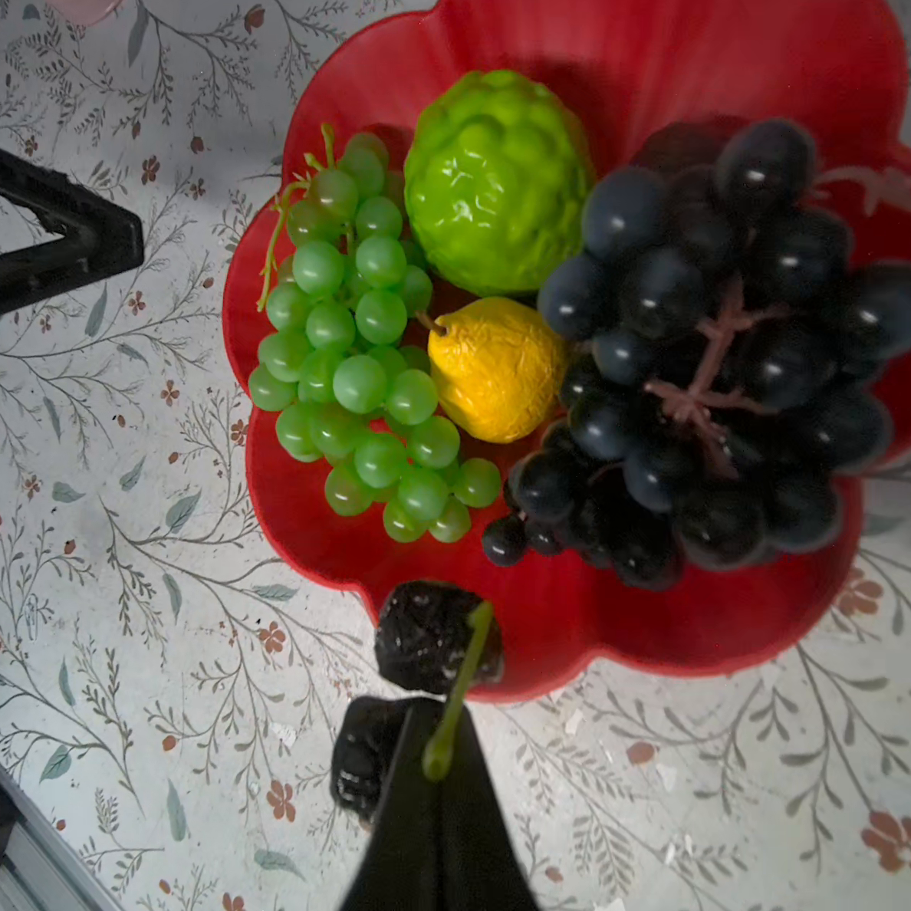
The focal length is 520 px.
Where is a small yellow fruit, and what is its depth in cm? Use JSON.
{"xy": [496, 353], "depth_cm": 17.6}
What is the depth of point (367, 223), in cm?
19.8
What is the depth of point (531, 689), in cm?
16.7
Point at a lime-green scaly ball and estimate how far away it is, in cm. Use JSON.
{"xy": [501, 177], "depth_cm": 16.3}
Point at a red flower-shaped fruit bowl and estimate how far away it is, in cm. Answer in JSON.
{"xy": [645, 62], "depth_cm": 19.0}
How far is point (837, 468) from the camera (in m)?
0.112
